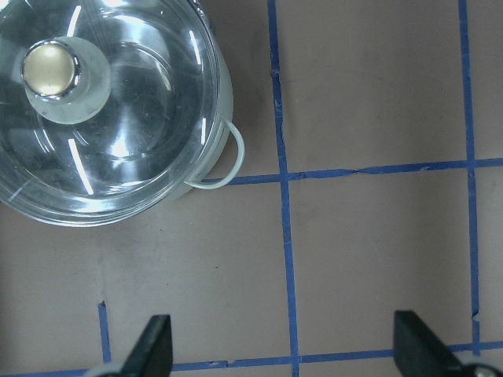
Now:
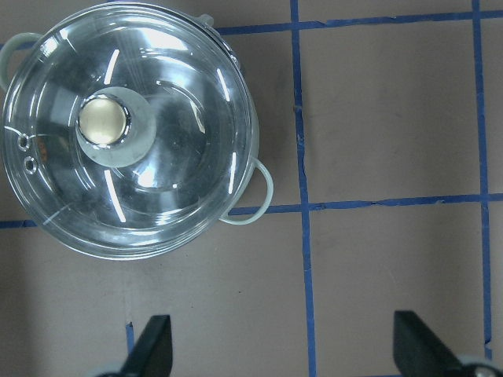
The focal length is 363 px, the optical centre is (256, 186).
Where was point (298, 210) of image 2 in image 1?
[277, 180]
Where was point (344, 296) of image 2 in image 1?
[326, 269]
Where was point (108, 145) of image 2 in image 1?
[57, 96]
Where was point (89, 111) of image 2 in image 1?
[34, 58]
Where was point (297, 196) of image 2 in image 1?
[276, 165]
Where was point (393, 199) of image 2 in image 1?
[376, 167]
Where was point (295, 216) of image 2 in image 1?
[274, 186]
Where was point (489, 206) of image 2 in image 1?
[475, 173]
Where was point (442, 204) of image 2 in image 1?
[427, 171]
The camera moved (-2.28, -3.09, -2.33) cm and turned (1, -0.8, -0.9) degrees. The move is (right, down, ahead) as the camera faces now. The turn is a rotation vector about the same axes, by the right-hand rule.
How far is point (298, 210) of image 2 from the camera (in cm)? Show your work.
Same point in image 1: (277, 180)
Lens distortion: small
With the camera's turn undone = (277, 180) rotated by (-1, 0.8, 0.9) degrees = (282, 187)
Disparity in y = 187 - 210 = -23 px
Pixels from centre = 187 - 186 = 1 px
Depth = (focal length · move down - pixels from centre · move ahead) / disparity = (363 · (-3.09) - 1 · (-2.33)) / (-23) = (-1121.67 - (-2.33)) / (-23) = -1119.34 / (-23) = 48.7 cm
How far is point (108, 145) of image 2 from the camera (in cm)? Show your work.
Same point in image 1: (57, 96)
Lens distortion: small
With the camera's turn undone = (57, 96) rotated by (-1, 0.8, 0.9) degrees = (66, 100)
Disparity in y = 100 - 145 = -45 px
Pixels from centre = 100 - 186 = -86 px
Depth = (focal length · move down - pixels from centre · move ahead) / disparity = (363 · (-3.09) - (-86) · (-2.33)) / (-45) = (-1121.67 - 200.38) / (-45) = -1322.05 / (-45) = 29.4 cm
